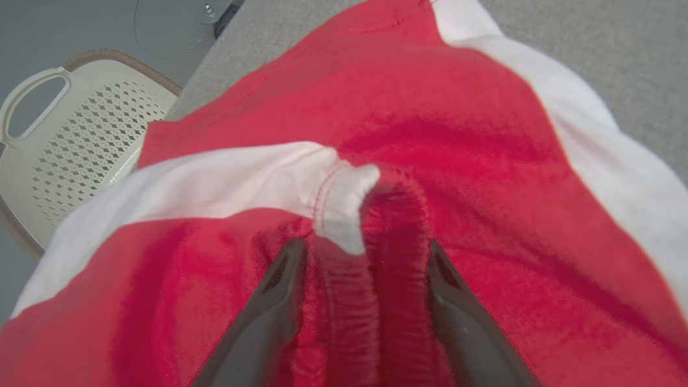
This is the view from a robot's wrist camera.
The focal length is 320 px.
Do you think point (101, 19) or point (98, 151) is closer to the camera?
Answer:
point (98, 151)
Do you have the cream perforated basket in sight? Yes or no?
Answer:
yes
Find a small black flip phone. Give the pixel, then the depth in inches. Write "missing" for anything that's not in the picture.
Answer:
missing
What's the distance to point (513, 10) from the camera position? Give it in inches.
Answer:
5 in
